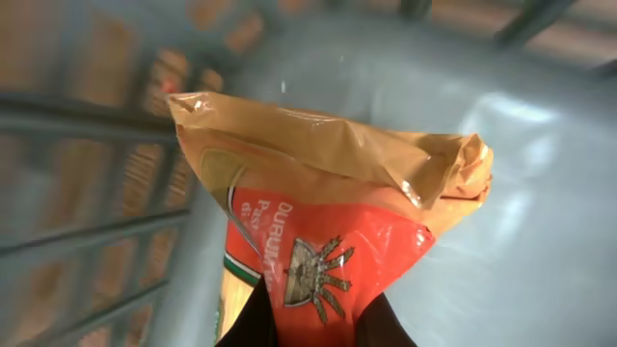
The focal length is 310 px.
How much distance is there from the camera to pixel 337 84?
139 millimetres

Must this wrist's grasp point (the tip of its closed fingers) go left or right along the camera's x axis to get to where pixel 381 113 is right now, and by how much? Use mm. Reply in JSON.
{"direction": "right", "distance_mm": 32}

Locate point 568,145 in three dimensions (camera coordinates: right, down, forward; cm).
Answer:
(10.4, -1.2, 12.5)

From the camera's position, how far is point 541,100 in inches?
4.87

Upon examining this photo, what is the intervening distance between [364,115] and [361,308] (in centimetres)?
9.3

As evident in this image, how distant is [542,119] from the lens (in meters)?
0.125

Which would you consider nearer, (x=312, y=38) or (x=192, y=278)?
(x=312, y=38)

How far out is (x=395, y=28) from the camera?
0.414 ft

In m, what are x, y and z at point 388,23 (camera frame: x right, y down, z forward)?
(0.032, -0.061, 0.126)

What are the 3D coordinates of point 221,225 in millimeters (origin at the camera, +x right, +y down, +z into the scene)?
(-43, 24, 151)

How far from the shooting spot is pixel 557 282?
129mm

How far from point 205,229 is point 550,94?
6.23 inches

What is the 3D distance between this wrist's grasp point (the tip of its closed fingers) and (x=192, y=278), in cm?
8.6

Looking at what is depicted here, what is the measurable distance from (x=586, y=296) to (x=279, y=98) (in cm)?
15.4

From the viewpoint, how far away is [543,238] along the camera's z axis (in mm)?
129

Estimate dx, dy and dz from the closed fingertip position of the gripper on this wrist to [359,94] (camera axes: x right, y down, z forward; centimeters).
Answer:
(2.2, -6.9, 4.2)

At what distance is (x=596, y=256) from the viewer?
12.6 cm

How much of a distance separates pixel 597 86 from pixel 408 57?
0.225 ft

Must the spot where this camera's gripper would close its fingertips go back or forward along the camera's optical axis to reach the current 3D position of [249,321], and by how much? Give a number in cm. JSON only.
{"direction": "back", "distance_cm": 3.4}

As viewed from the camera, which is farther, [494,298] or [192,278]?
[192,278]

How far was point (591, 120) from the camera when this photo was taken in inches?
4.76

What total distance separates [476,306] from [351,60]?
4.74 inches

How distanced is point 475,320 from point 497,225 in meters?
0.043

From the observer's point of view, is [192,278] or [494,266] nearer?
[494,266]

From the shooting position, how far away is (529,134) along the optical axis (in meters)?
0.127
